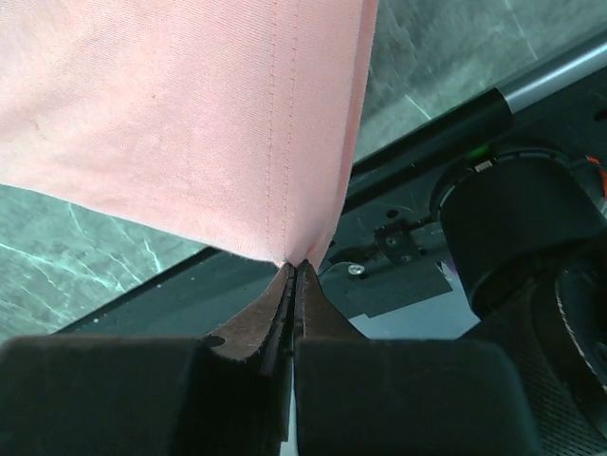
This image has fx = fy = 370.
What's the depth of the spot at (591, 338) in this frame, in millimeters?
About 88 mm.
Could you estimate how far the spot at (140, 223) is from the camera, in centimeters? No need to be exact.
About 22 cm.
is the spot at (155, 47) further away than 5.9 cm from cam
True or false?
True.
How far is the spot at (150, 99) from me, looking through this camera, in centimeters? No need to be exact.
About 16 cm.
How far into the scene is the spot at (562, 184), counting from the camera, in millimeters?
About 152 mm.
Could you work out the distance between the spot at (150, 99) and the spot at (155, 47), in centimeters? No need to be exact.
About 2 cm.
